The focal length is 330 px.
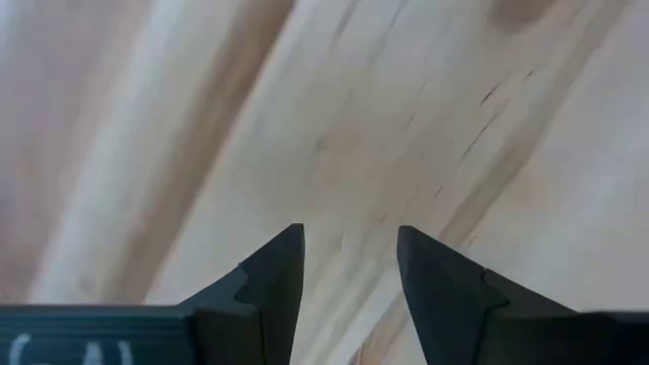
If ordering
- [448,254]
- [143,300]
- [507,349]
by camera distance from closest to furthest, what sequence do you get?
[507,349], [448,254], [143,300]

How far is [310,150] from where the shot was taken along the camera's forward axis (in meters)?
0.117

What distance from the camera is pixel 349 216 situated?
123 millimetres

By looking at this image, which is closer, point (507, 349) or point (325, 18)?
point (507, 349)

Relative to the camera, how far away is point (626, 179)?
116 millimetres

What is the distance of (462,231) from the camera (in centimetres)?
12.3

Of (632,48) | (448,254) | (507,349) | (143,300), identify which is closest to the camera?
(507,349)

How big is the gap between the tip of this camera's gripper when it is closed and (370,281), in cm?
2.8

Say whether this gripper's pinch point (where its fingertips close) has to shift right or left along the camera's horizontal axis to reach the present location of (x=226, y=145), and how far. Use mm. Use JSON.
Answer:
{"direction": "left", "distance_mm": 46}

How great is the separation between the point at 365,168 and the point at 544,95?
0.065 meters

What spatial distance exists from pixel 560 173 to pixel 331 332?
0.106 meters

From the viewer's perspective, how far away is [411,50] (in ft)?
0.354

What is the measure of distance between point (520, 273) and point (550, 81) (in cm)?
7.1

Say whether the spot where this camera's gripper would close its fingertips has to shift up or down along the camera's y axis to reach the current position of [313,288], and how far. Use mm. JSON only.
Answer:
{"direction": "down", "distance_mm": 22}

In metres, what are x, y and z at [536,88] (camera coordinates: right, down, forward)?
(0.071, -0.033, 0.110)

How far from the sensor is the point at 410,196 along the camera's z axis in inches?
4.74

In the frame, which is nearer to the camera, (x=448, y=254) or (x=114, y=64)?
(x=448, y=254)

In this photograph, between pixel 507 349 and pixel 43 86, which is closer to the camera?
pixel 507 349

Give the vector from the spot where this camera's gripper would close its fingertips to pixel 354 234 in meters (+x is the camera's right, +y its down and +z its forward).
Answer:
(0.000, -0.001, 0.015)

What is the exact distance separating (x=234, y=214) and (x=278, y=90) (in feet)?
0.160

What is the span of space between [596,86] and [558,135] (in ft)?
0.062

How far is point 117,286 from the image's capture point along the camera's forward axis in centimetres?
13.4

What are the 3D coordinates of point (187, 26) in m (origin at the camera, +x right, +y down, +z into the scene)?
(-0.047, -0.053, 0.109)

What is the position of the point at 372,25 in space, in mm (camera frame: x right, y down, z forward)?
(15, -52, 107)

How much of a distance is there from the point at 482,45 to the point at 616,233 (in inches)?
3.41

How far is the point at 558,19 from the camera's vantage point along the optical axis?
104 millimetres

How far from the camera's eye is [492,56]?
108 mm
